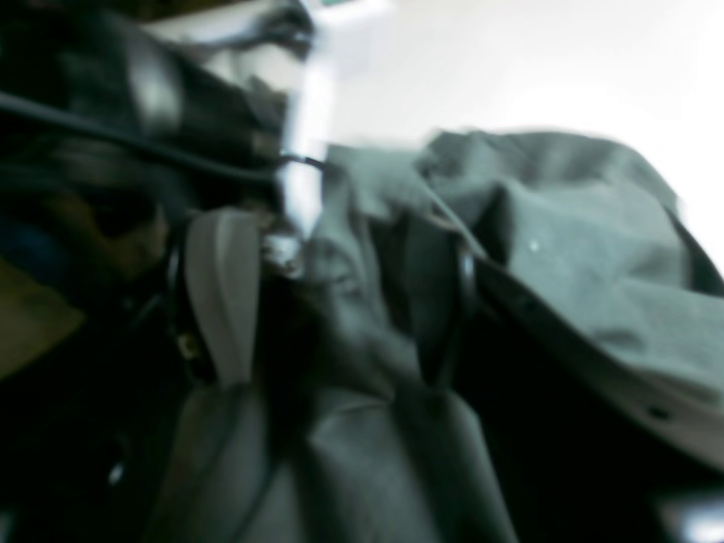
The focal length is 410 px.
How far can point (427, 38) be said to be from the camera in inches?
12.62

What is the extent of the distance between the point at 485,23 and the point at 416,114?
0.098m

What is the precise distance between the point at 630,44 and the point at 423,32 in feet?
0.488

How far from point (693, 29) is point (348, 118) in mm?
261

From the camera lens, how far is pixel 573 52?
0.312 m

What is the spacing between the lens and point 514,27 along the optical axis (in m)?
0.321

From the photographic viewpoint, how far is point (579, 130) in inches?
11.40

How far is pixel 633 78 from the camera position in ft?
0.996

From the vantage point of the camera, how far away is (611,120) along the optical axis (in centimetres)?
29.2

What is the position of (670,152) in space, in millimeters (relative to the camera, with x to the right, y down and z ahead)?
(199, -77, 282)

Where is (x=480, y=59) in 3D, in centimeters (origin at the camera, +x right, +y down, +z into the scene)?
(8.7, -15.6, 31.2)

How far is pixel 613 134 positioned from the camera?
28.7 cm

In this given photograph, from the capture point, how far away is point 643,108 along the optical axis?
29.5 centimetres

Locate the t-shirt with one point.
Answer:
(602,265)

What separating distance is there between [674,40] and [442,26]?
6.55 inches
